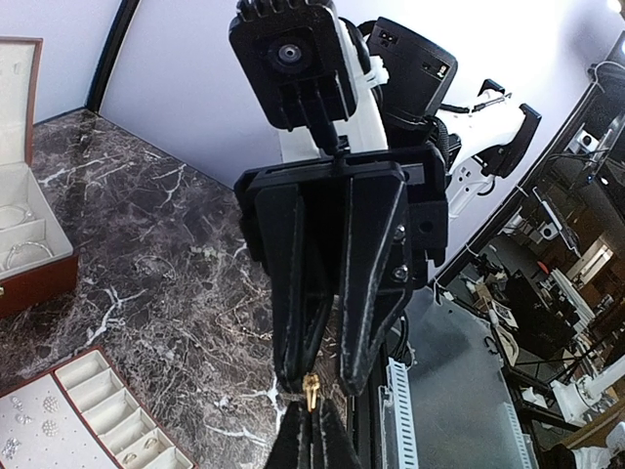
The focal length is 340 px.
> distance the spot at (376, 259) and the spot at (140, 323)
[mm]
340 millimetres
> how far is the spot at (530, 328) from the spot at (173, 395) in real life
[mm]
3830 millimetres
> What distance separates the spot at (173, 395) from the camera? [mm]
311 millimetres
> How much deeper does the spot at (150, 348) sit in the image than the spot at (296, 218)? [mm]
210 millimetres
> Is the spot at (530, 328) nearer to the camera than the spot at (140, 323), or the other way round?
the spot at (140, 323)
> What's the z-distance of the spot at (376, 259) from the camera? [mm]
114 millimetres
> Camera distance of the spot at (184, 410)? [mm]
305 millimetres
